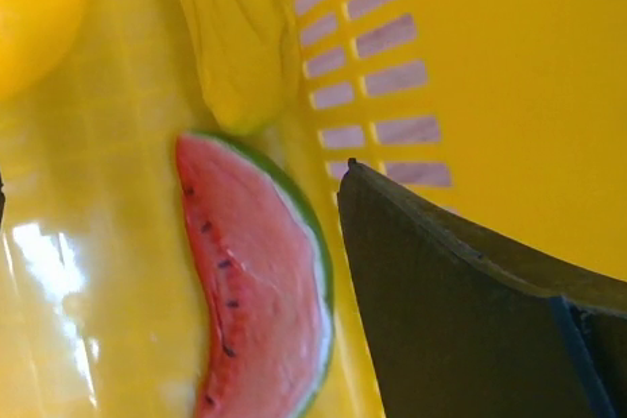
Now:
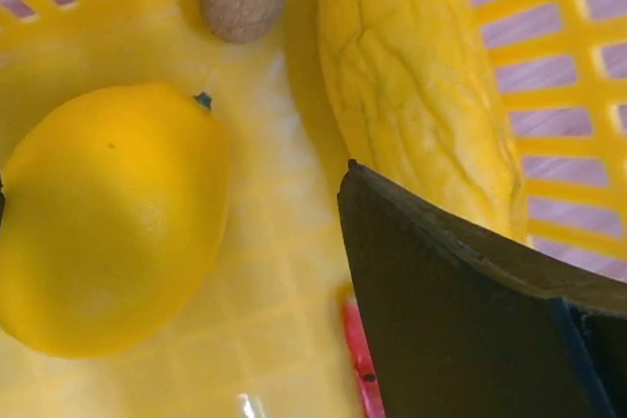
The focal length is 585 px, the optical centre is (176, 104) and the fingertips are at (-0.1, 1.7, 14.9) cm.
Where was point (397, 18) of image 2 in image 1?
out of view
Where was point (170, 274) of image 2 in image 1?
[34, 44]
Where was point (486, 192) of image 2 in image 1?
[263, 30]
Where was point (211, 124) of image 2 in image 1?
out of view
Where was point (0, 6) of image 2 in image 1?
out of view
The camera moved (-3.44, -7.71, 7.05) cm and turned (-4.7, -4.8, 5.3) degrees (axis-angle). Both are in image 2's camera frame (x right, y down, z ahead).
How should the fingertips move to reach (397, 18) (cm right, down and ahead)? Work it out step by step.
In image 1: out of view, so can't triangulate
Estimated depth ≈ 16.2 cm
Right of the camera = (x − centre x) × depth ÷ focal length = (397 − 176) × 16.2 ÷ 585 = 6.1 cm
Down from the camera = (y − centre y) × depth ÷ focal length = (18 − 104) × 16.2 ÷ 585 = -2.4 cm
From the fingertips = (right, down, depth) − fingertips = (6.1, -2.4, 16.2) − (-0.1, 1.7, 14.9) = (6.2, -4.1, 1.3) cm
Between the fingers? no
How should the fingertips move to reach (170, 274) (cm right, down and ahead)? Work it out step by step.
In image 1: (34, 44)
Lens distortion: small
With the camera's turn undone = (34, 44) rotated by (4.7, 4.8, -5.3) degrees = (77, 8)
Disparity in y = 8 − 274 = -266 px
Pixels from centre = 8 − 104 = -96 px
Depth = (focal length × move down − pixels from centre × move ahead) ÷ disparity = (585 × (-7.71) − (-96) × 7.05) ÷ (-266) = (-4510.35 − (-676.8)) ÷ (-266) = -3833.55 ÷ (-266) = 14.4 cm
Right of the camera = (x − centre x) × depth ÷ focal length = (170 − 176) × 14.4 ÷ 585 = -0.1 cm
Down from the camera = (y − centre y) × depth ÷ focal length = (274 − 104) × 14.4 ÷ 585 = 4.2 cm
From the fingertips = (right, down, depth) − fingertips = (-0.1, 4.2, 14.4) − (-0.1, 1.7, 14.9) = (0.0, 2.5, -0.5) cm
Between the fingers? maybe
